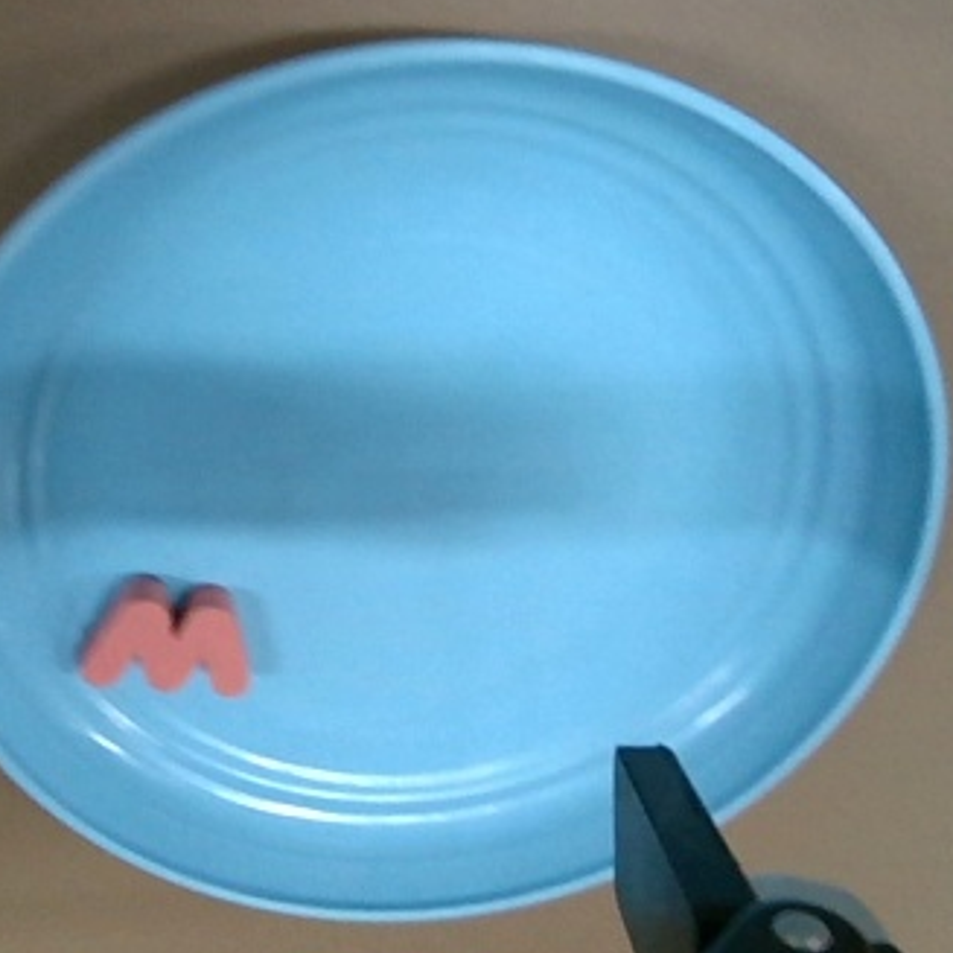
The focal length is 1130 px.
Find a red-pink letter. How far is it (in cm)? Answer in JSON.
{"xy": [170, 639], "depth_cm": 23.4}
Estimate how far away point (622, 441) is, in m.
0.23
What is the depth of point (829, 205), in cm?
18.9
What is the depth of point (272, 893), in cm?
25.1
